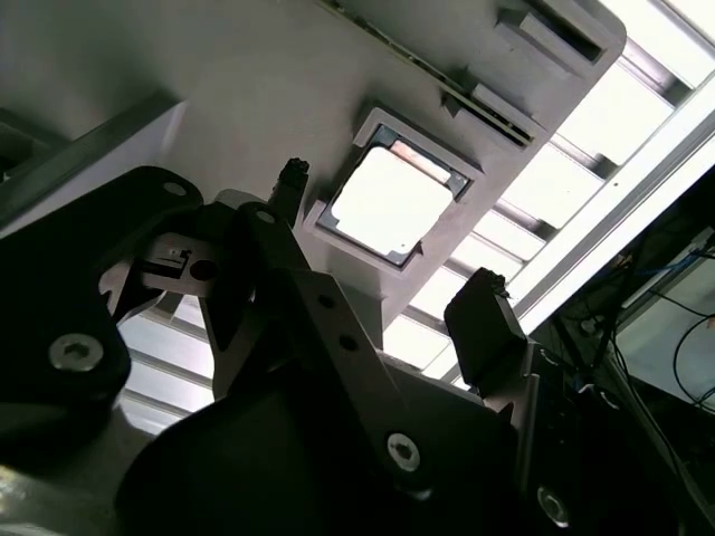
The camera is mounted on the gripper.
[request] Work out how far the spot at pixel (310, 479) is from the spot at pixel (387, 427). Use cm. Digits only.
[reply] 1.3
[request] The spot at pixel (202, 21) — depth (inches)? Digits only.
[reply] 6.6
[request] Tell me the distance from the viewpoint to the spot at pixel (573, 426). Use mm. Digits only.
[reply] 90
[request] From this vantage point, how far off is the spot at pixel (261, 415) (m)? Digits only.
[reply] 0.068
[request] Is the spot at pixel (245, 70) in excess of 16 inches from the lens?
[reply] nope
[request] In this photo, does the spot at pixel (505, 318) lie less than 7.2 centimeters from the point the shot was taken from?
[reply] nope
